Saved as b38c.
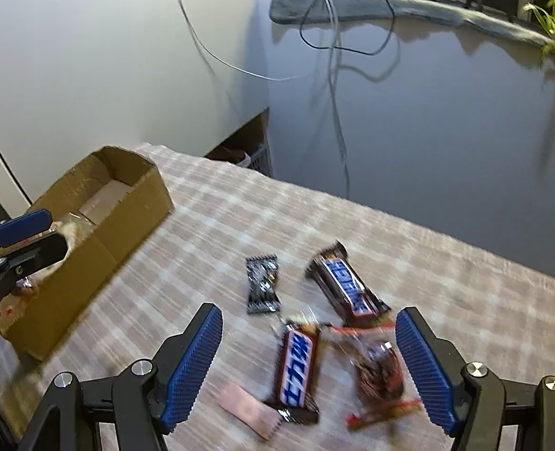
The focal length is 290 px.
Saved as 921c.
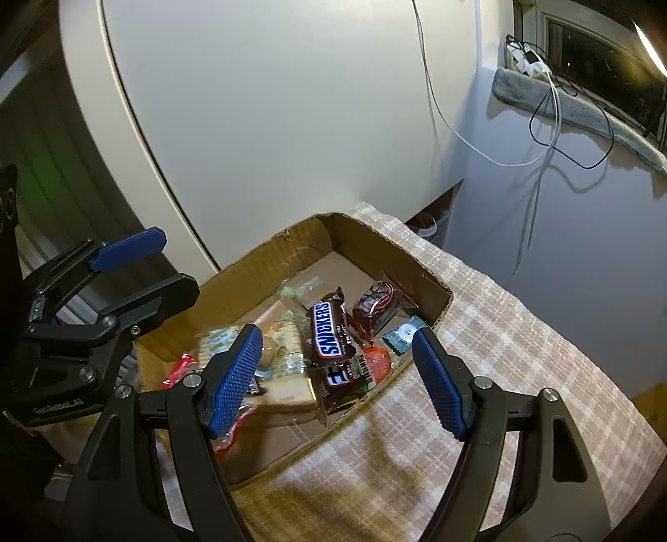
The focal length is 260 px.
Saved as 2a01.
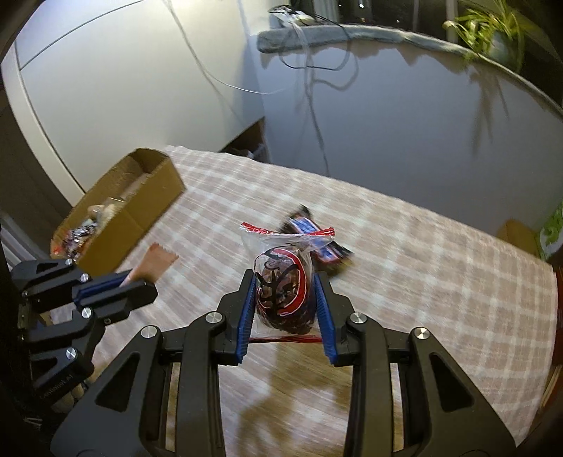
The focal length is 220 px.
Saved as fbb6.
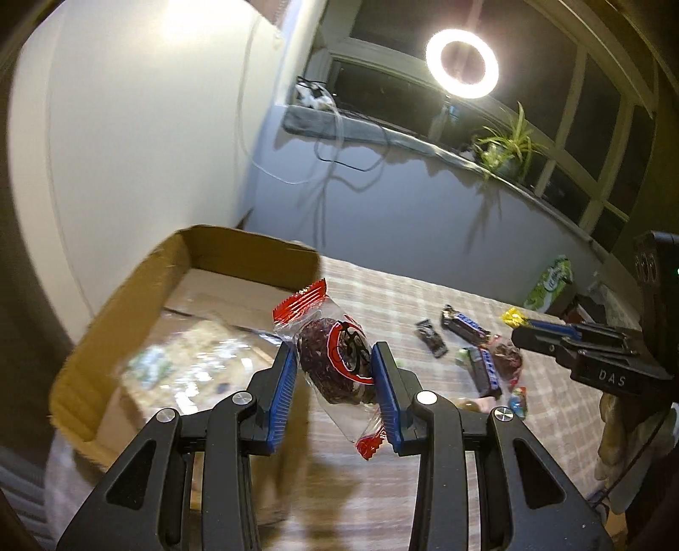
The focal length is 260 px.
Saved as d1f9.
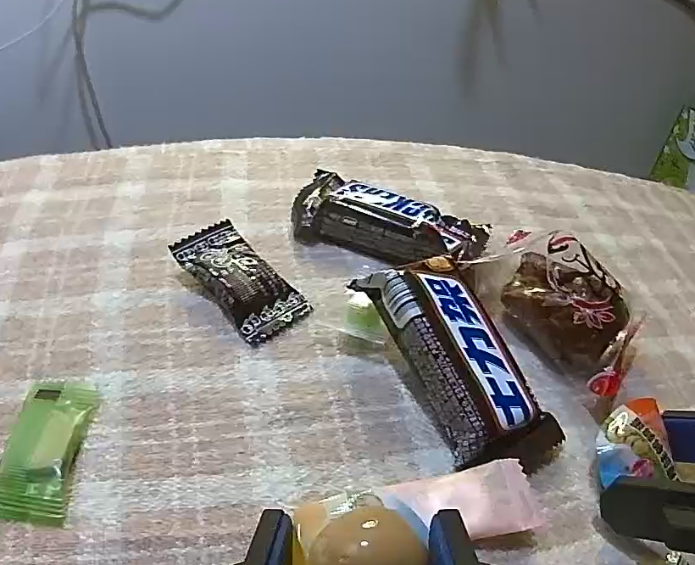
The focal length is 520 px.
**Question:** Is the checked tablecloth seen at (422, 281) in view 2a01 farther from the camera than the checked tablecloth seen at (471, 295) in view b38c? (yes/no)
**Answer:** no

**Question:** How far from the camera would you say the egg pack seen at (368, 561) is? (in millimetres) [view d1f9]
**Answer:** 102

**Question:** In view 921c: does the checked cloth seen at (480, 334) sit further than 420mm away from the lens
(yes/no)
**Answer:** no

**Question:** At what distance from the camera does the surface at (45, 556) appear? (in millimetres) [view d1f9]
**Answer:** 102

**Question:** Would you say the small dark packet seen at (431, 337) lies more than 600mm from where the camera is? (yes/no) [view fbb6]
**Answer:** no

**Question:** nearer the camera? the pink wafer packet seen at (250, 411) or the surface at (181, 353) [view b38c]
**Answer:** surface at (181, 353)

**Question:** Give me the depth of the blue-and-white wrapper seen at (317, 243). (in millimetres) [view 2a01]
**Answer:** 116

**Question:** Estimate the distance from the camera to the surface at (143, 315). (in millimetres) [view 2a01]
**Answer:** 191

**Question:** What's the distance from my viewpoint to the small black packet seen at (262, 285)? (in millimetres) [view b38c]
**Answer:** 244

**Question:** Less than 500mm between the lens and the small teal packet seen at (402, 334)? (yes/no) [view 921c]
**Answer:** yes

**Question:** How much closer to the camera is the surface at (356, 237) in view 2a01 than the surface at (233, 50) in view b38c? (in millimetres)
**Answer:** 360

